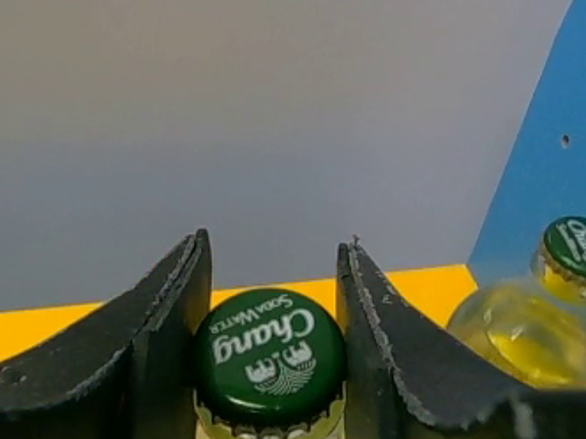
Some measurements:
Operator: Kindly provide the distance between the point at (308, 103) and the point at (73, 386). Report lengths in mm.
Robot: 380 mm
Operator: Kindly provide the distance between the point at (258, 53) and the point at (247, 201). Report lengths in mm.
Robot: 118 mm
Operator: Kindly provide the distance between the point at (182, 30) and the point at (350, 256). Report lengths in mm.
Robot: 292 mm
Operator: The point at (350, 256) vs the point at (247, 201): is the first one nearer the camera?
Robot: Yes
Operator: Give the depth of the point at (258, 53) relative to the camera. Report lengths in mm.
Robot: 409 mm
Operator: Looking at this photo, what's the depth of the point at (115, 432)? Report lengths in mm.
Robot: 72 mm
